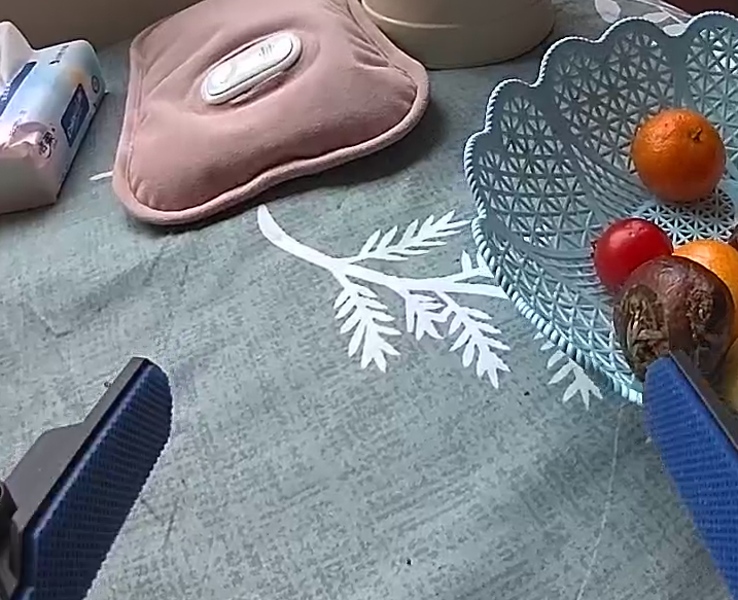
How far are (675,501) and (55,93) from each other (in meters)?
0.383

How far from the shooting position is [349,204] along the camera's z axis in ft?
0.929

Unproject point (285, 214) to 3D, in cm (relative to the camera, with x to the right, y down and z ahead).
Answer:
(-3.8, -3.8, 28.6)

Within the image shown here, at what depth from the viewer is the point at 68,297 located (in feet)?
0.903

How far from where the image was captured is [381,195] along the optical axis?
0.283 m

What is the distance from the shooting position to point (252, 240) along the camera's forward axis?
11.03 inches

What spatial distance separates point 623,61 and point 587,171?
0.187 feet

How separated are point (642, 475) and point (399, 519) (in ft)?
0.250

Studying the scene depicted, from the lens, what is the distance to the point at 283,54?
31.3 cm

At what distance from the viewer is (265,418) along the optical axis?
0.224m

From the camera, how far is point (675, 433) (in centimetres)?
9.6

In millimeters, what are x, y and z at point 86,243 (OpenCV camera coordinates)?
(-143, -24, 299)

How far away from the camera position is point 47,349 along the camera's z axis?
0.261 meters

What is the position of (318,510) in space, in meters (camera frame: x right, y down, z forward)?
(-0.017, 0.069, 0.197)

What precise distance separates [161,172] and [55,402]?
4.95 inches

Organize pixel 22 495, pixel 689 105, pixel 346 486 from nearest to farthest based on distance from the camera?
1. pixel 22 495
2. pixel 346 486
3. pixel 689 105

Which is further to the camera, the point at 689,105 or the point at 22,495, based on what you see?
the point at 689,105

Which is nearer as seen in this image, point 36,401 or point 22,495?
point 22,495

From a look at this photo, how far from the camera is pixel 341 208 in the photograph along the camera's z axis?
11.10 inches

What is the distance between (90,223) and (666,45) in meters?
0.302

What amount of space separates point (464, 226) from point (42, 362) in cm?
19.6

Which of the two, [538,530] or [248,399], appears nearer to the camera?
[538,530]

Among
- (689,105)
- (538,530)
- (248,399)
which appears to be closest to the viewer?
(538,530)
